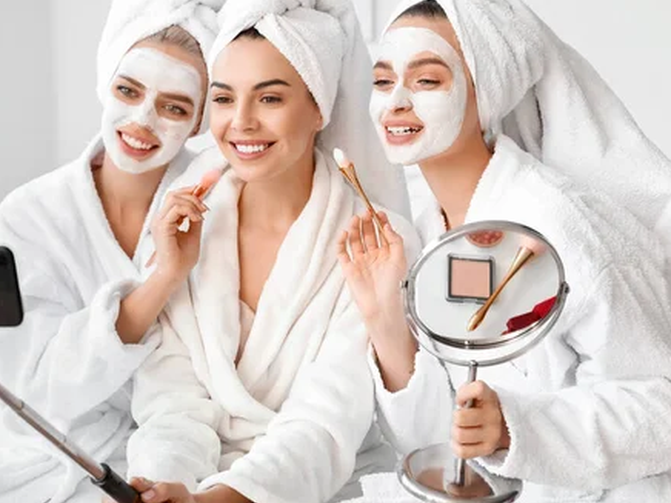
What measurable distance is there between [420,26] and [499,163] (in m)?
0.19

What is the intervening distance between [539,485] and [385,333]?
0.81ft

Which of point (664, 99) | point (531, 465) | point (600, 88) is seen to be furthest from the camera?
point (664, 99)

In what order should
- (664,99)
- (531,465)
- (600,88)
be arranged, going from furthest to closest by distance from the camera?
(664,99) > (600,88) > (531,465)

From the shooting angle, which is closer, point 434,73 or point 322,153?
point 434,73

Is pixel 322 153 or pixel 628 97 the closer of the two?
pixel 322 153

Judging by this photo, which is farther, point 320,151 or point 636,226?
point 320,151

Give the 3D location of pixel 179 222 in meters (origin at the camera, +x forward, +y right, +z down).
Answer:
(1.34, -0.20, -0.04)

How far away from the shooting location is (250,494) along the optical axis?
46.3 inches

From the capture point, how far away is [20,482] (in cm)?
129

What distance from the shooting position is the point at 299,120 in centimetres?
133

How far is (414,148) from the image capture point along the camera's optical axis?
1.24 meters

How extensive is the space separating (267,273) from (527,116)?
1.32 feet

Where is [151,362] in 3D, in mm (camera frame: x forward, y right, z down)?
(1371, -246, 148)

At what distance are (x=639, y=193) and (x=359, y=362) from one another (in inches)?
15.8

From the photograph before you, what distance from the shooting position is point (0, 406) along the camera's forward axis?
1465mm

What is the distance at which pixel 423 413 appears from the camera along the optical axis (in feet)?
4.18

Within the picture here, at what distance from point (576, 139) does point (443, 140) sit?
16 centimetres

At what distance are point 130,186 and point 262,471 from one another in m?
0.51

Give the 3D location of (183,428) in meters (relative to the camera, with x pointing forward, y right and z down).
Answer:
(1.30, -0.19, 0.22)

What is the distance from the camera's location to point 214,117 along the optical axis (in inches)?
52.9

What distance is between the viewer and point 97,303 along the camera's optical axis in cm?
132

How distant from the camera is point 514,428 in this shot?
1.05 metres
